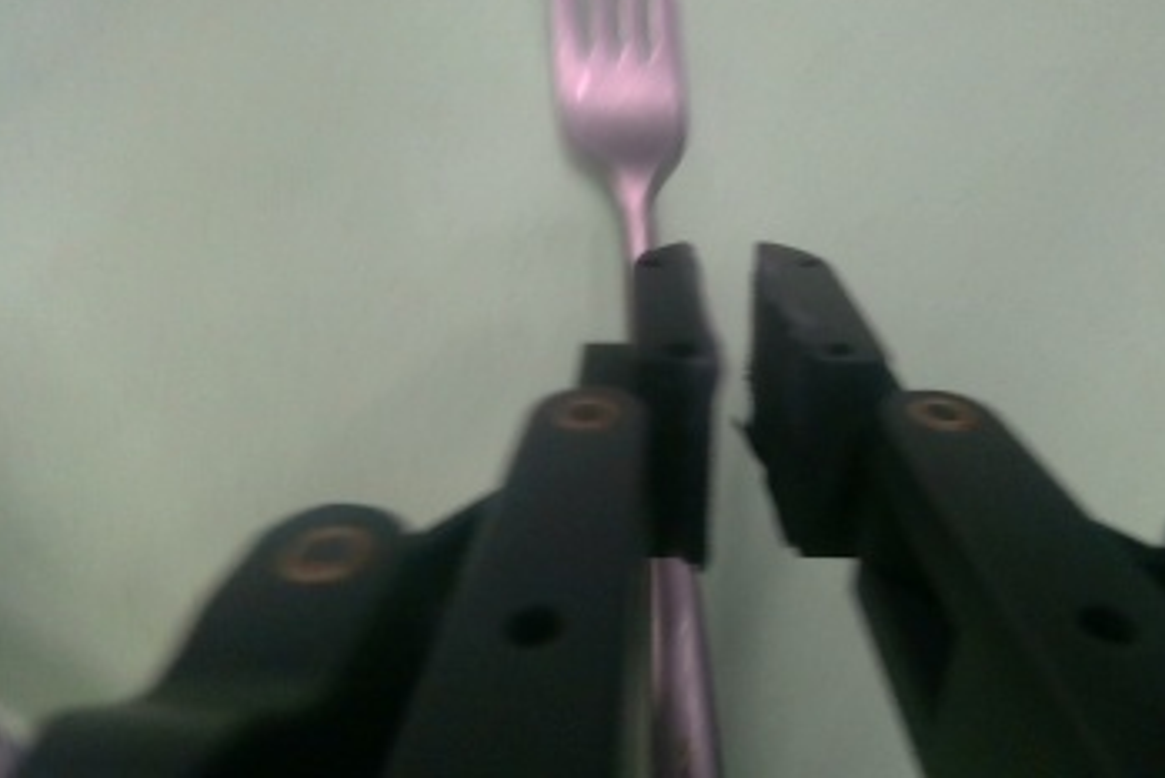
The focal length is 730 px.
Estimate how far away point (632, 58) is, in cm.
14.0
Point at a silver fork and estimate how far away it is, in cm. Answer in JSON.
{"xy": [619, 55], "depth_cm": 14.0}
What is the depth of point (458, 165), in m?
0.133
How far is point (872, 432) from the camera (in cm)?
8.2
